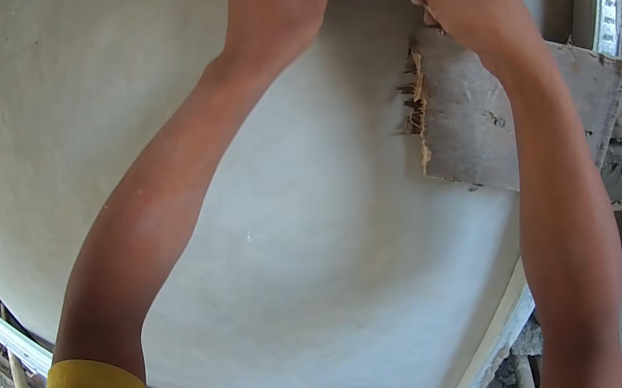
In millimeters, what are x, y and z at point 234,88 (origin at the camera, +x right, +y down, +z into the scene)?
(-52, -70, 218)

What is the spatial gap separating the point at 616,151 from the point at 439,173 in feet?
4.143

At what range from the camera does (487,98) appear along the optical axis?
0.257 m

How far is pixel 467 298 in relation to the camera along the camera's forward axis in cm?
42.7

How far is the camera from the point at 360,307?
473 millimetres

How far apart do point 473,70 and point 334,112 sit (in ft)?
0.441

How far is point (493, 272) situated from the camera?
0.398 m

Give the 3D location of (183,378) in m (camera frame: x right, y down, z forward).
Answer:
(-0.340, 0.494, 0.774)

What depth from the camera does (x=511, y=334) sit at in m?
0.411

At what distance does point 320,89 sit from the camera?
0.307 meters

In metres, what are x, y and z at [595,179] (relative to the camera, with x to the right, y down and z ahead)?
(0.191, -0.006, 0.172)

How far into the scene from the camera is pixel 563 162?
17.4cm

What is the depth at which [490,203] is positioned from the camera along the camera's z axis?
13.30 inches

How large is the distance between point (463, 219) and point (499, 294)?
16.6cm

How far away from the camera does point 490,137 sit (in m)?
0.274

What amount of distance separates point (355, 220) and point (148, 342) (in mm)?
621
